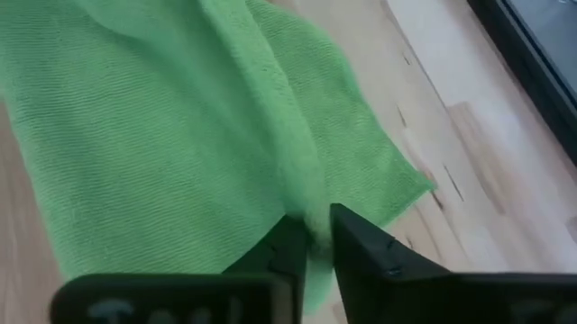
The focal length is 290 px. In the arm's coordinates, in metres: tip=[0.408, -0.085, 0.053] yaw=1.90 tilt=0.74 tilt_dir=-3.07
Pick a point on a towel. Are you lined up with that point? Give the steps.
Towel: pixel (310, 214)
Where the gripper would land, going straight down: (283, 231)
Offset right in the picture ~ -0.008 m (measured parallel to the ground, though from here the point appears right of the landing spot)
Offset up in the picture ~ -0.004 m
Picture right, in the arm's axes = (cos(yaw), sin(yaw)) = (cos(1.90), sin(1.90)) = (-0.323, 0.946)
Picture up, in the arm's axes = (-sin(yaw), cos(yaw)) = (-0.946, -0.323)
Move = offset right * picture right + offset up * picture up = -0.008 * (-0.323, 0.946) + (-0.004) * (-0.946, -0.323) = (0.006, -0.006) m
Goal = tip + move = (0.408, -0.085) + (0.006, -0.006) = (0.414, -0.091) m
Length of the move = sqrt(0.006**2 + (-0.006)**2) = 0.008 m
Lined up (within 0.02 m)? 0.008 < 0.02, so yes
